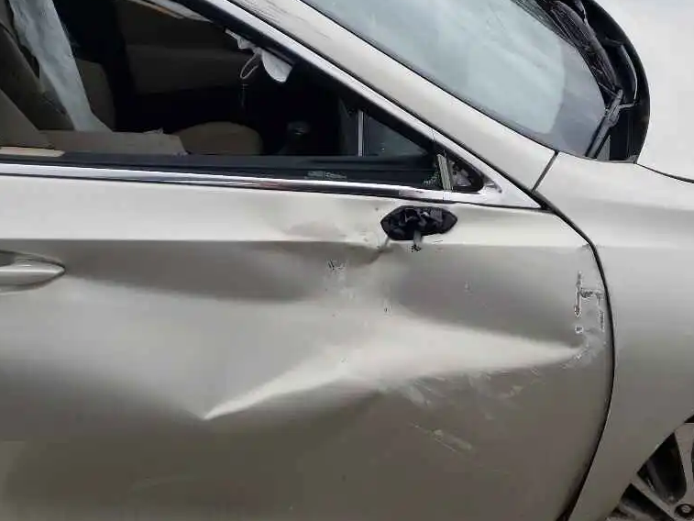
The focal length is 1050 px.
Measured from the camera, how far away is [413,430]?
2065mm

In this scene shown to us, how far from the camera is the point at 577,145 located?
83.3 inches

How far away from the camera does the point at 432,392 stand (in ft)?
6.64

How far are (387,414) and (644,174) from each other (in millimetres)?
690

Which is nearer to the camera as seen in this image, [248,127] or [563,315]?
[563,315]

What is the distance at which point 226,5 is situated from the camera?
196 cm

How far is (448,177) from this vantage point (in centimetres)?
199

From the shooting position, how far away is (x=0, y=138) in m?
2.41

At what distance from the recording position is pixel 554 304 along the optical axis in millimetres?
1961

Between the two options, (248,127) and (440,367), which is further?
(248,127)

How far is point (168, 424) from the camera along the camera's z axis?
206cm

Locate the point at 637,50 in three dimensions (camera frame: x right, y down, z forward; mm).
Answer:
(741, -533, 2628)

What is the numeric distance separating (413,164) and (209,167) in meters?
0.39

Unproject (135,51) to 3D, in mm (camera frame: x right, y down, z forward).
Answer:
(-650, -645, 3297)

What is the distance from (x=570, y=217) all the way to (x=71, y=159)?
0.95 m

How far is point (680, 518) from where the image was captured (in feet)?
7.42

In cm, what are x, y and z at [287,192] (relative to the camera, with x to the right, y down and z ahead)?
(-11, -13, 198)

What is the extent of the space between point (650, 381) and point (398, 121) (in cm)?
70

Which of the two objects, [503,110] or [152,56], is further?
[152,56]

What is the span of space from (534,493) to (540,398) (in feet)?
0.80

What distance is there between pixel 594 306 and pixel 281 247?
0.60m
